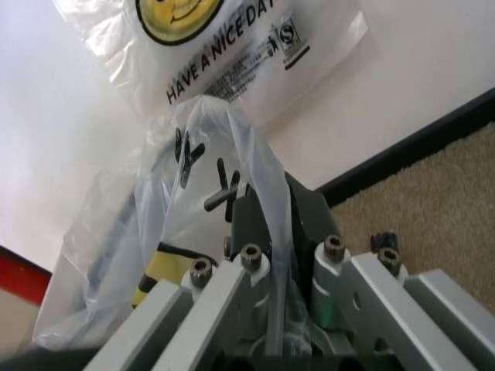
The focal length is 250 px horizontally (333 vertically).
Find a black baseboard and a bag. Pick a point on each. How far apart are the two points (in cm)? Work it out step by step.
Black baseboard: pixel (469, 117), depth ≈ 39.8 cm
Bag: pixel (251, 53), depth ≈ 34.1 cm
Offset in the image plane ≈ 35.5 cm
Depth offset = 39.8 - 34.1 = 5.7 cm
Distance = √(offset in the image plane² + depth offset²) = √(35.5² + 5.7²) = 36.0 cm
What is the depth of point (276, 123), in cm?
42.9
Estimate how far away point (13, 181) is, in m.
0.544
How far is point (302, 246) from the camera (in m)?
0.093
